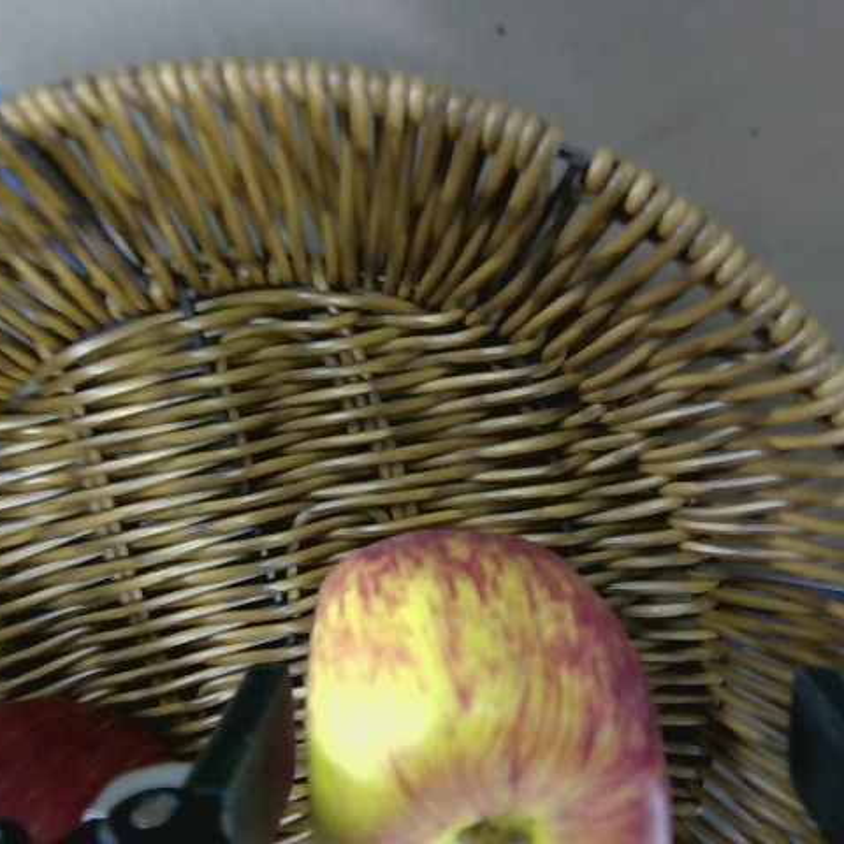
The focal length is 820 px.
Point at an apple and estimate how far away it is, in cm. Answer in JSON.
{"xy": [480, 711], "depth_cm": 13.6}
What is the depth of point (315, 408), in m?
0.185
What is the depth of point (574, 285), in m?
0.166
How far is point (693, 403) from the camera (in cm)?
17.2
